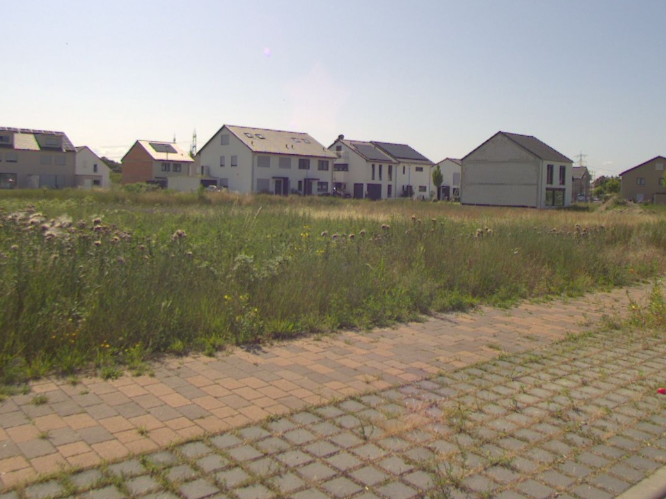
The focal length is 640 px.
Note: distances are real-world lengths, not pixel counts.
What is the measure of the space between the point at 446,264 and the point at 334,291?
2.35 meters

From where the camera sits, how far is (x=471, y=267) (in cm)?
864

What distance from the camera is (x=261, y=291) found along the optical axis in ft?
21.0

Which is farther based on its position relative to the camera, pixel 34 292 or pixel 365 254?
pixel 365 254

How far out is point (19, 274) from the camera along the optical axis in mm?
5281

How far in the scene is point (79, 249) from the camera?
6358 mm

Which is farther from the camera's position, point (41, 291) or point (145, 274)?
point (145, 274)

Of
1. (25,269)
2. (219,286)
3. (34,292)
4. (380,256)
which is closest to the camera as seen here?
(34,292)

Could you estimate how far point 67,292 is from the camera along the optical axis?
5.55 metres

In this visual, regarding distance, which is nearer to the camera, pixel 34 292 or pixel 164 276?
pixel 34 292

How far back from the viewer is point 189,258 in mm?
6765

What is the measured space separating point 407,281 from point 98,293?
3751 millimetres

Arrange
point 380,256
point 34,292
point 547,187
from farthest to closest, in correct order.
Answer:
1. point 547,187
2. point 380,256
3. point 34,292

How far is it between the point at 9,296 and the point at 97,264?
4.09 feet

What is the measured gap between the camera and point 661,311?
24.6 feet

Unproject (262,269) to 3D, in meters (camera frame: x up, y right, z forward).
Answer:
(-0.19, -0.73, 6.58)

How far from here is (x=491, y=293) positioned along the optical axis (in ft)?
28.0

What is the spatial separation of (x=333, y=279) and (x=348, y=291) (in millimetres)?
204

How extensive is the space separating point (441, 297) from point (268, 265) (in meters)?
2.18

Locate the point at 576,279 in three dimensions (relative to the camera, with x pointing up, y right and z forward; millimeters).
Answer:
(-426, 3642, 9673)

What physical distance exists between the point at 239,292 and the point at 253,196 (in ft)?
194

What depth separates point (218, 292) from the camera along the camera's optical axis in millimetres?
6248

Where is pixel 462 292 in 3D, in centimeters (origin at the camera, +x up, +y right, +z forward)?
(-50, 157, 786)
